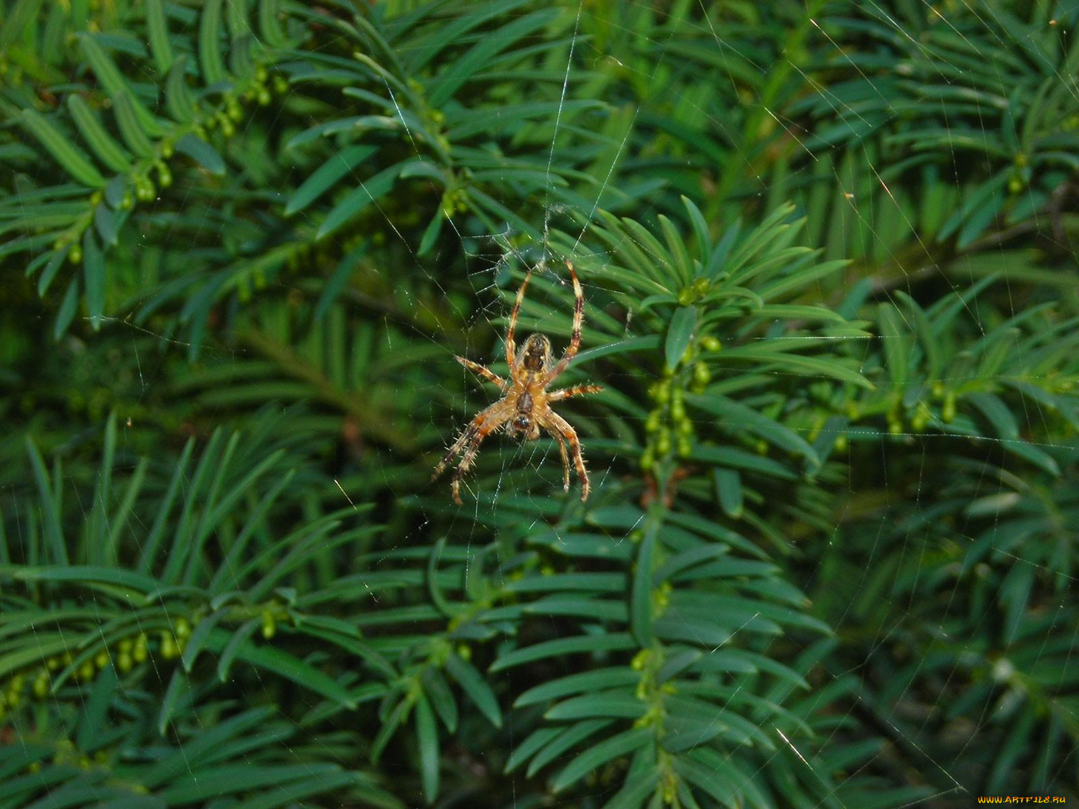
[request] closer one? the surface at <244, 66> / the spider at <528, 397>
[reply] Should be the surface at <244, 66>.
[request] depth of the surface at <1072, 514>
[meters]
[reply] Roughly 0.089 meters.
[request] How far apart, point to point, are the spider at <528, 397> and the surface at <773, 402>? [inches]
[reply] They're about 2.1 inches apart.
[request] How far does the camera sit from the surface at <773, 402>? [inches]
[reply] It's 3.3 inches away.
